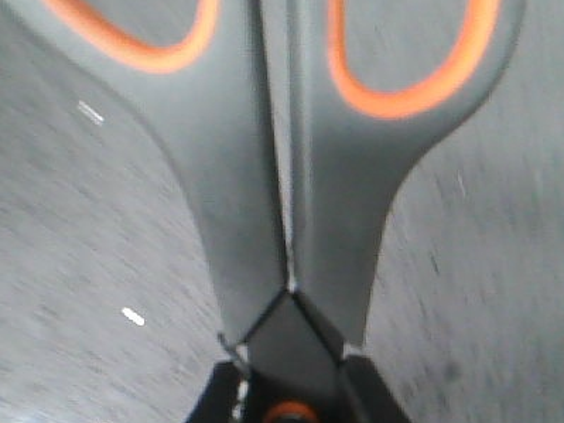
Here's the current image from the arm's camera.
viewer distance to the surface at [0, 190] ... 0.30 meters
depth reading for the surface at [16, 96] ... 0.31 meters
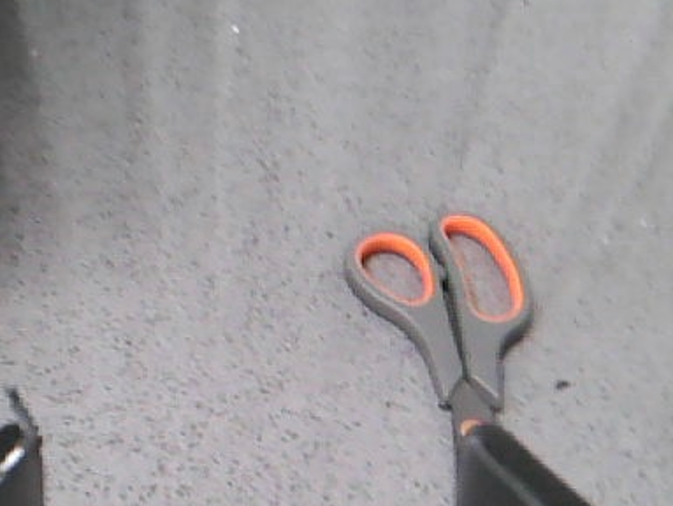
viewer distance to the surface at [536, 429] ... 0.34 meters
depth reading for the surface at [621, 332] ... 0.38 meters
